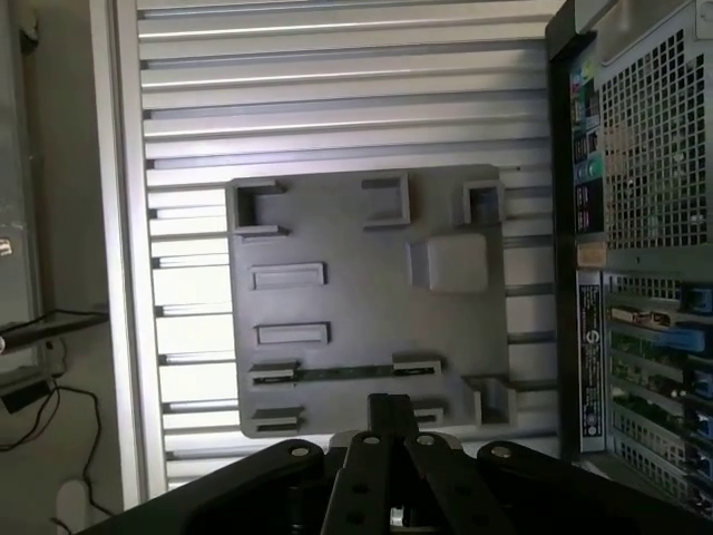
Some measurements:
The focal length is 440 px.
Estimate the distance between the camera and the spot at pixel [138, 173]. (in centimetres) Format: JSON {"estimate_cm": 35}
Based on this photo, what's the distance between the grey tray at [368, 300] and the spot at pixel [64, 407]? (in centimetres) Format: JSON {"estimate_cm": 126}
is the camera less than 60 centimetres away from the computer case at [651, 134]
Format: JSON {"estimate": true}
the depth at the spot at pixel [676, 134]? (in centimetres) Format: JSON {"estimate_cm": 23}
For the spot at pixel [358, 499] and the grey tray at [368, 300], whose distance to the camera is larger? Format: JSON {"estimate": "grey tray at [368, 300]"}
